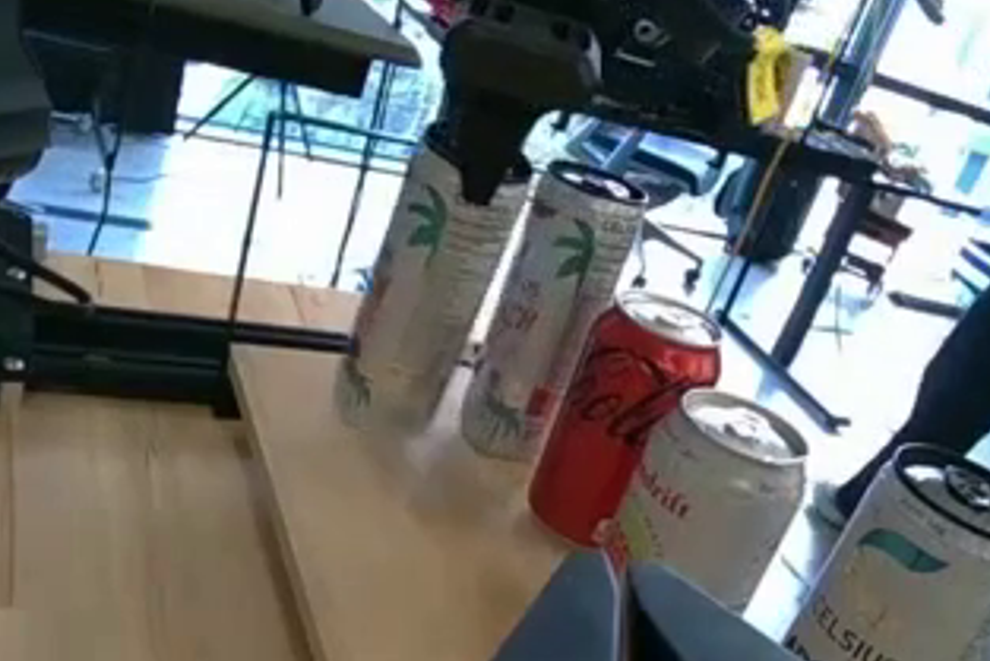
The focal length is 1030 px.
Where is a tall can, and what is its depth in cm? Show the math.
Pixel: (719, 488)
Opposite edges: (638, 462), (786, 527)
Size in pixels = sqrt((786 - 638)^2 + (527 - 462)^2) = 162 px
Real size: about 6.1 cm
Distance from the camera = focal length * real size / size in pixels = 1030 * 6.1 / 162 = 38.8 cm
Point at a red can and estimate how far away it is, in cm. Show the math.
Pixel: (656, 339)
Opposite edges: (536, 509), (689, 308)
Size in pixels = sqrt((689 - 536)^2 + (509 - 308)^2) = 253 px
Real size: about 12.5 cm
Distance from the camera = focal length * real size / size in pixels = 1030 * 12.5 / 253 = 50.9 cm
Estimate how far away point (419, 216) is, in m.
0.477
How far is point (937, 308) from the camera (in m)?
4.324
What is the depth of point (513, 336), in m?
0.536
